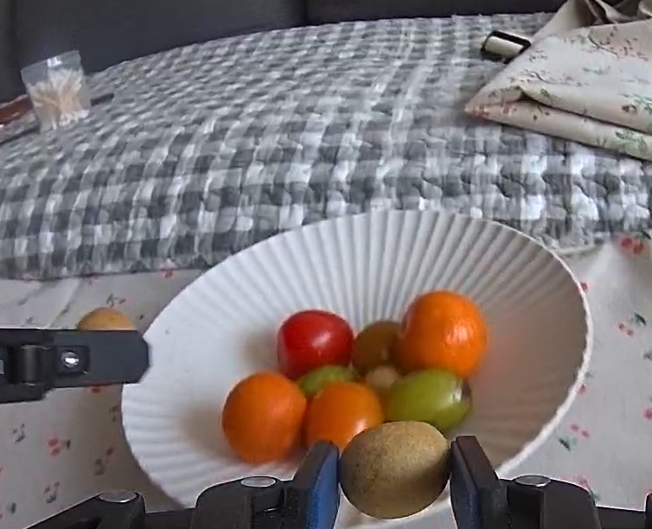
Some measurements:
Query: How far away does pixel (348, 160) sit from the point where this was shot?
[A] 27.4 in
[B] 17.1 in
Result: B
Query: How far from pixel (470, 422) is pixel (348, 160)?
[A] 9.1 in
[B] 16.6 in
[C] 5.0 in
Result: A
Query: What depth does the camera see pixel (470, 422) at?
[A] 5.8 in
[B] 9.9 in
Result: B
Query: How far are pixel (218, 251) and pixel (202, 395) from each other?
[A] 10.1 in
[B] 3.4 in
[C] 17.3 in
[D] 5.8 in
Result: D
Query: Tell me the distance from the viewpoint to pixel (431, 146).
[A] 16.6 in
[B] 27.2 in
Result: A
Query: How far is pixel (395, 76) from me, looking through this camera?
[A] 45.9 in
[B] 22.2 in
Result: B
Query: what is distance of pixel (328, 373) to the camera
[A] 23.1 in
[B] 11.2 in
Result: B
